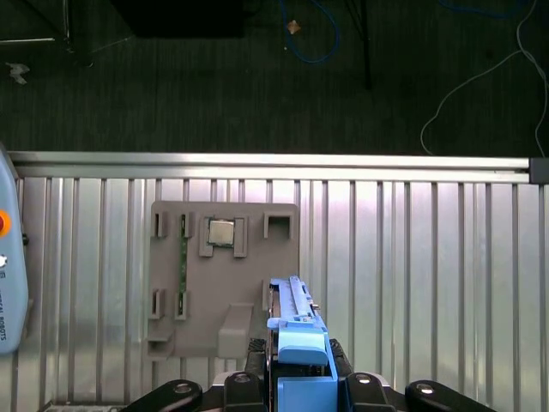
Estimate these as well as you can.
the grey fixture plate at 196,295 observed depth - 18.5 in
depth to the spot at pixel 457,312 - 19.1 in
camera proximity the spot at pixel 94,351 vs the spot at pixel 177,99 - The spot at pixel 94,351
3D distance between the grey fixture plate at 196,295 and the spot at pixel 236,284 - 2.2 in
